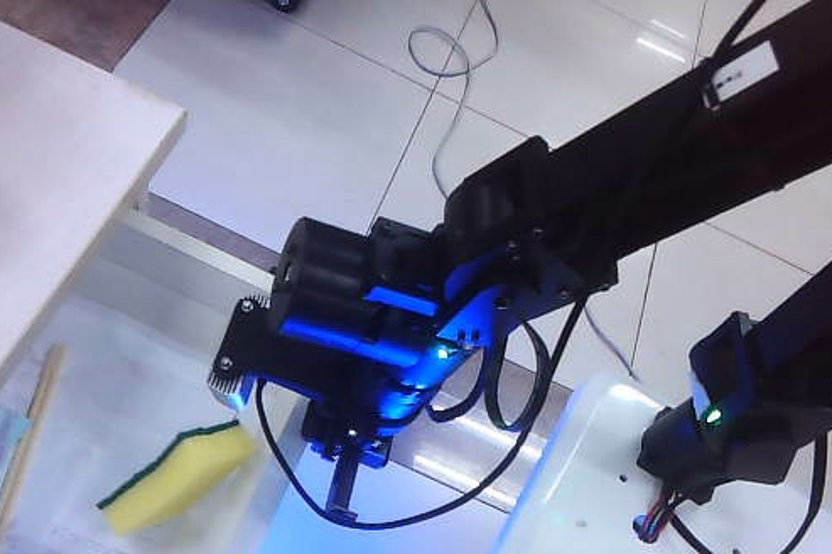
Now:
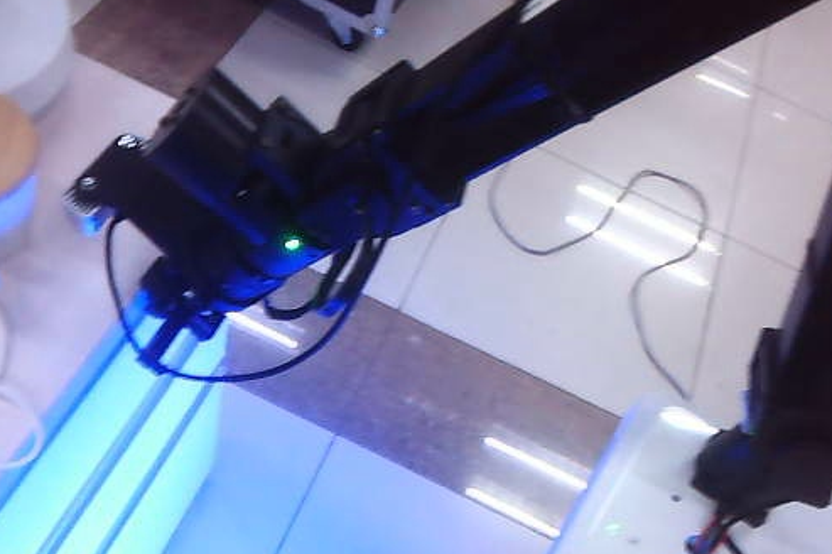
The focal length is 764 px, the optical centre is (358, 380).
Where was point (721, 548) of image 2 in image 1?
[668, 526]
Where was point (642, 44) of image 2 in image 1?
moved
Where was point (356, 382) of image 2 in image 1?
hidden
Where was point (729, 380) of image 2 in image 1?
[673, 352]
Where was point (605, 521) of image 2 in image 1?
[553, 505]
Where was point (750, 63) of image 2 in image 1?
[688, 29]
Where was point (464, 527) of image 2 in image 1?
[414, 501]
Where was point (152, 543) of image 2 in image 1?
hidden
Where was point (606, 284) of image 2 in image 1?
hidden
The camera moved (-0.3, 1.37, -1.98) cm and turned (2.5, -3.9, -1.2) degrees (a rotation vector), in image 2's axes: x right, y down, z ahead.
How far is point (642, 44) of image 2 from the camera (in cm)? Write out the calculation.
In image 1: it moved, so can't triangulate
Depth ≈ 28.5 cm
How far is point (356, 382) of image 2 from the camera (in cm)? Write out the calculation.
In image 1: hidden, so can't triangulate
Depth ≈ 140.8 cm
